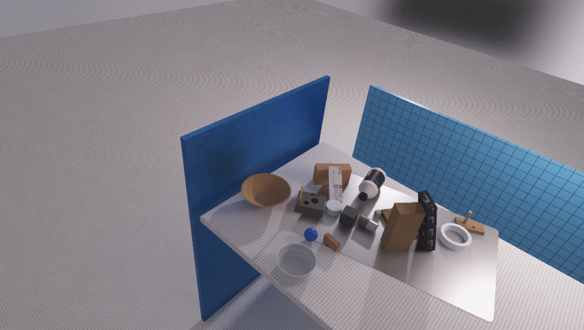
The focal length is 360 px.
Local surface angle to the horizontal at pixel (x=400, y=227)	90 degrees
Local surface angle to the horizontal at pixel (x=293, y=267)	0 degrees
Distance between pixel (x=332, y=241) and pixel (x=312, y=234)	6 centimetres
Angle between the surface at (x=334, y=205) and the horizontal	0 degrees
